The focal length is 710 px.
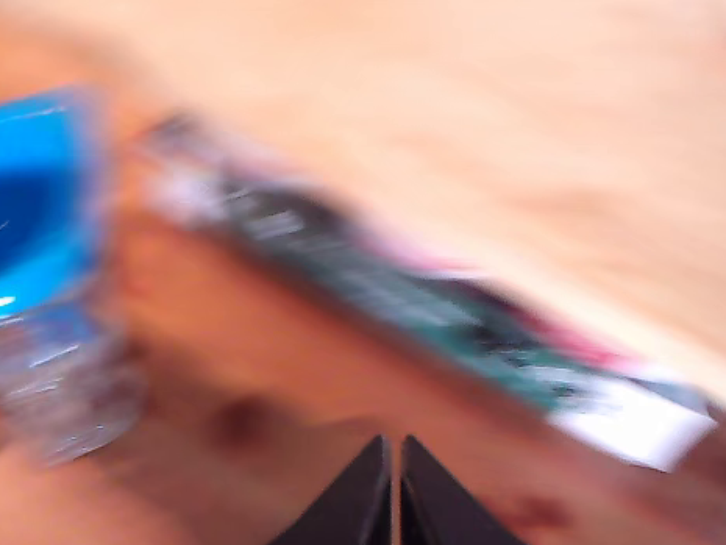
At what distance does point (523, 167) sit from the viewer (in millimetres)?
264

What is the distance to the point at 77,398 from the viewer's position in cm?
30.3

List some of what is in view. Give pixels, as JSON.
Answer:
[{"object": "glass", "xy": [61, 384]}]

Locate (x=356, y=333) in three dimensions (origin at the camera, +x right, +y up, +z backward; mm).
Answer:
(-3, -32, -376)

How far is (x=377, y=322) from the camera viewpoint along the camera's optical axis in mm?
381

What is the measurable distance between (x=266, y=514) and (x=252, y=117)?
0.563ft

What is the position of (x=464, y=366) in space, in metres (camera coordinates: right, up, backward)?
(0.053, -0.049, -0.370)

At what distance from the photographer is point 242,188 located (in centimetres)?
38.0

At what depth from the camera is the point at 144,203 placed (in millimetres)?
417

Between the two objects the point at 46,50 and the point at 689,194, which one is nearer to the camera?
the point at 689,194

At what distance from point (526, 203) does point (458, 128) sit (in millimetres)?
43

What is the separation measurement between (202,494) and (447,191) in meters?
0.176

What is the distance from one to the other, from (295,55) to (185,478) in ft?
0.626

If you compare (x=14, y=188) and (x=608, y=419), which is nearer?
(x=14, y=188)

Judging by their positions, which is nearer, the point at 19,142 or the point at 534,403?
the point at 19,142

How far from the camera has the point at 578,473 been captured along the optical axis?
0.338 m

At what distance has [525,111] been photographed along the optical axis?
0.928 feet

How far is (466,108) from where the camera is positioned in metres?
0.281
